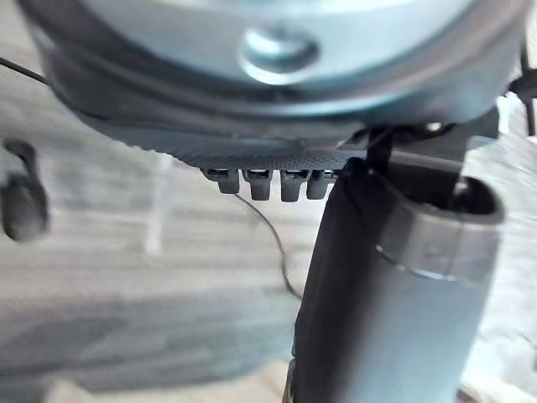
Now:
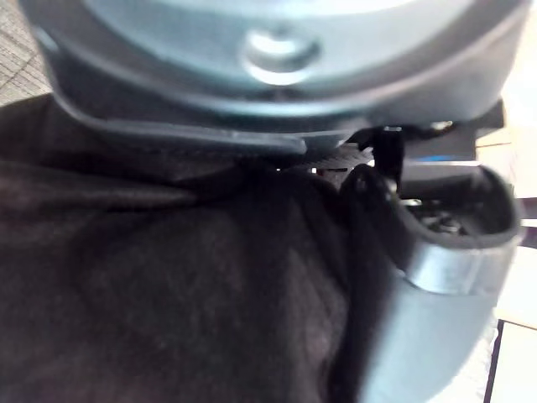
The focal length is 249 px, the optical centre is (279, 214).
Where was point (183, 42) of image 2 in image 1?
moved
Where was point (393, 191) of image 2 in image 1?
moved
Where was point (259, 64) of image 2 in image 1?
moved
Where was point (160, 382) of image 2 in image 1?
out of view
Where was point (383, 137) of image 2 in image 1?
on the gripper
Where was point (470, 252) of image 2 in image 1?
moved
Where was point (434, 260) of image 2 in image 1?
moved
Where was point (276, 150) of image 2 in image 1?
on the gripper
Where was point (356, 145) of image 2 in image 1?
on the gripper
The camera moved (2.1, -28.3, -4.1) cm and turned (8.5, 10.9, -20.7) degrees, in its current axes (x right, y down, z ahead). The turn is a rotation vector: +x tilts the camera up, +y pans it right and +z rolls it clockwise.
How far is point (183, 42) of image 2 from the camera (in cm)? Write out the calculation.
Match in image 1: it moved, so can't triangulate
Estimated depth ≈ 4.1 cm
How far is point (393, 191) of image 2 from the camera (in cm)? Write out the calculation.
Match in image 1: it moved, so can't triangulate
Estimated depth ≈ 5.6 cm
